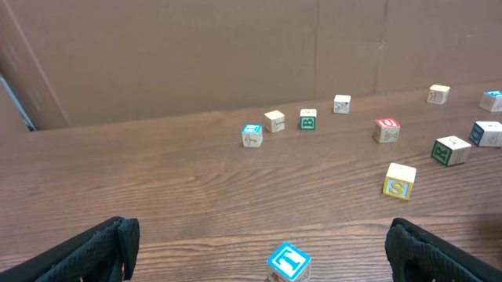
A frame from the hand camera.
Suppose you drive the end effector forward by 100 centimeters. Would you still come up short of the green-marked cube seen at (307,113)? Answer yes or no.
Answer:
no
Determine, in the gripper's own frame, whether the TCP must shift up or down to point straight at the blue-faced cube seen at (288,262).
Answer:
down
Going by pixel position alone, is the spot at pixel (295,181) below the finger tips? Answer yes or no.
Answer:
no
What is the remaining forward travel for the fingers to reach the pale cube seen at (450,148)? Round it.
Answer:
24 centimeters
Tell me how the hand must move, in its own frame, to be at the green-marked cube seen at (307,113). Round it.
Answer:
11 centimeters to the right; 10 centimeters down; 40 centimeters forward
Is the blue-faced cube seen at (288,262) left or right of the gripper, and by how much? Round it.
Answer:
3 centimeters to the right
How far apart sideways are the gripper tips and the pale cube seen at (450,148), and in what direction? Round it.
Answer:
28 centimeters to the right
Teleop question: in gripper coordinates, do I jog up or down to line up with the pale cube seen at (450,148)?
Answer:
down
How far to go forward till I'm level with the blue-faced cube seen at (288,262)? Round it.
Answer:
9 centimeters
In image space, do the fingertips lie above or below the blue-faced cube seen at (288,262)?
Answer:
above
